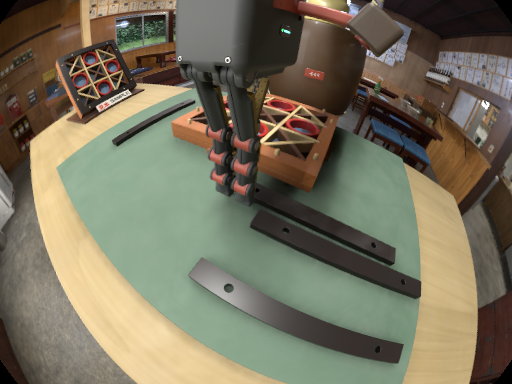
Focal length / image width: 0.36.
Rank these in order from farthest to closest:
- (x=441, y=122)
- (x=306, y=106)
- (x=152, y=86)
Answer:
1. (x=441, y=122)
2. (x=152, y=86)
3. (x=306, y=106)

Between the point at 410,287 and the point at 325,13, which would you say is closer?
the point at 325,13

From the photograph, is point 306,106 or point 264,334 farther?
point 306,106

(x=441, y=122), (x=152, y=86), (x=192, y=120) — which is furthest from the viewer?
(x=441, y=122)

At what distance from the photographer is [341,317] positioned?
144 mm

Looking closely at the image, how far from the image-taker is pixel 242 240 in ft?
0.651

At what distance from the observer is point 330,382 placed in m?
0.095

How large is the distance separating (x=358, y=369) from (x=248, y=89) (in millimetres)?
290

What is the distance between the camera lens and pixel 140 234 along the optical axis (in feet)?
0.606

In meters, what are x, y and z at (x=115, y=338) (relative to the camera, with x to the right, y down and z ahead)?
(-0.146, 0.152, 0.107)

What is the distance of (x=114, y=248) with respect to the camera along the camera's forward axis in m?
0.166

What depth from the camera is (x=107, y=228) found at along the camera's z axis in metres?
0.180

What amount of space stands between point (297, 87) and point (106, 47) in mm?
807

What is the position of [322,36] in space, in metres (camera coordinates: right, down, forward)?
(0.196, -0.459, 0.383)

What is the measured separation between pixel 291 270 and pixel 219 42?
0.649ft

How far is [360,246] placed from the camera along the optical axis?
192 mm

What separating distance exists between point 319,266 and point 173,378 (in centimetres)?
19.5

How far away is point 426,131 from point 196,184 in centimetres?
237.6

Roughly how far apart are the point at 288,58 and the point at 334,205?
7.94 inches

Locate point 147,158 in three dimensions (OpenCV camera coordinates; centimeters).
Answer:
(-18.7, -5.8, 27.7)

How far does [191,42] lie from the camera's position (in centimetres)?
7.0

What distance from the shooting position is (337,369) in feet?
0.344
